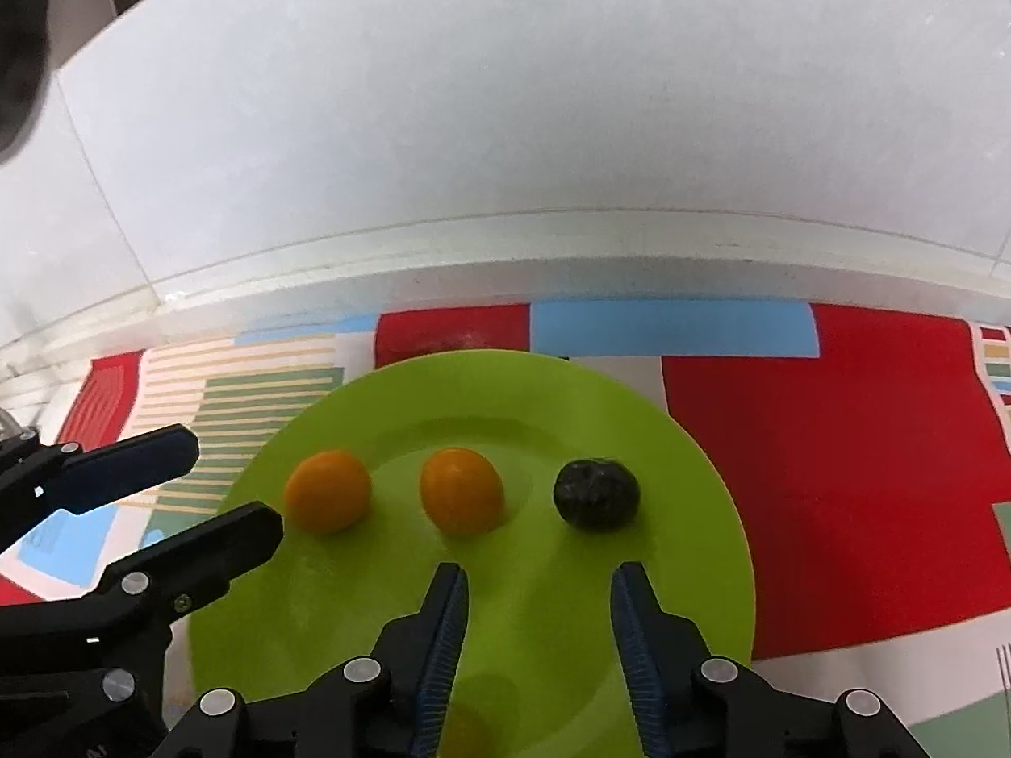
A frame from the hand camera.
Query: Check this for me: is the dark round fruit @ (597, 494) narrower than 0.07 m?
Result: yep
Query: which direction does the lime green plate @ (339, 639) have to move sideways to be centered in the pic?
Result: right
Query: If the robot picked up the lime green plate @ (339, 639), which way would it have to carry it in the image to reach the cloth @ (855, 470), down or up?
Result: up
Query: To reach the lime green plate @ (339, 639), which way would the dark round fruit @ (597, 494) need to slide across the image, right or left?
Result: left
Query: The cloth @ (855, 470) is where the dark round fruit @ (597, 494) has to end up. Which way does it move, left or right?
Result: right
